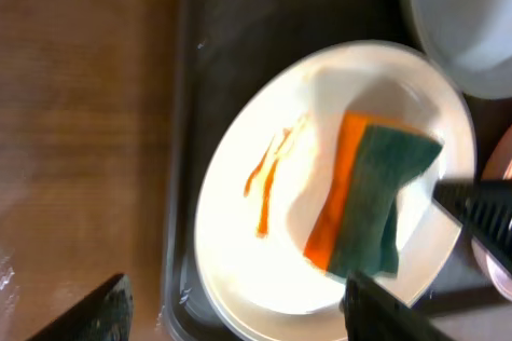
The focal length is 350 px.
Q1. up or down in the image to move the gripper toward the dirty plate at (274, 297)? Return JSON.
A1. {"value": "down"}

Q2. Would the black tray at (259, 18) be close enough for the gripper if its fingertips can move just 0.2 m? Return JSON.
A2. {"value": true}

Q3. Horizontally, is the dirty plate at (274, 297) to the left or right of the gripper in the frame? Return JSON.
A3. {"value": "right"}

